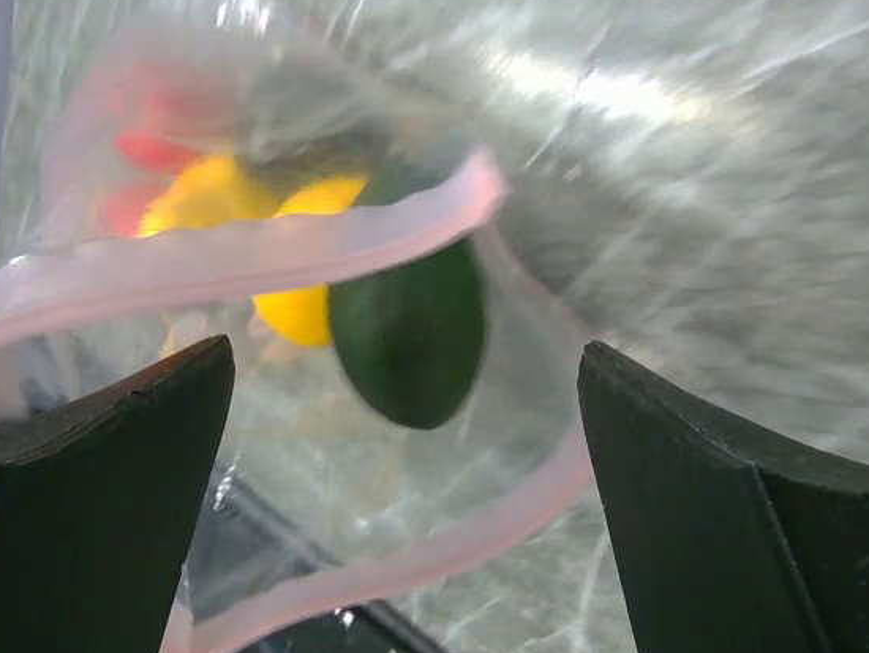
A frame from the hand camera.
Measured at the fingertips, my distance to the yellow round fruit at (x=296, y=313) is 14 cm.
